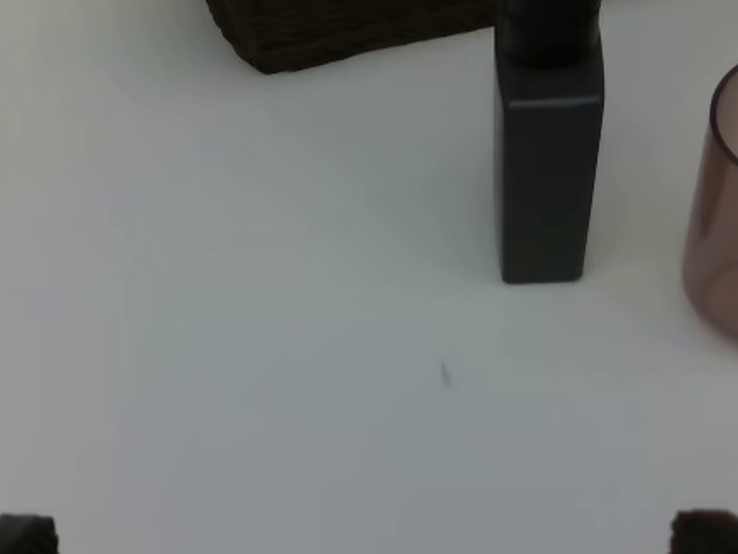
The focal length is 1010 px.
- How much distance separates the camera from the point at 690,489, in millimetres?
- 372 millimetres
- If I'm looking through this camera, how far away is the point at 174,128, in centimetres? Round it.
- 50 centimetres
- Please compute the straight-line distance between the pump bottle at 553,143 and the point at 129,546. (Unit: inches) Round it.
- 8 inches
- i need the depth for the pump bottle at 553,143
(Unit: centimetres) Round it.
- 36 centimetres
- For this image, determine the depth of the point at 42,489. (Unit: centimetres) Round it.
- 39 centimetres
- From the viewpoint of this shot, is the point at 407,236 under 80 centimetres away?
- yes
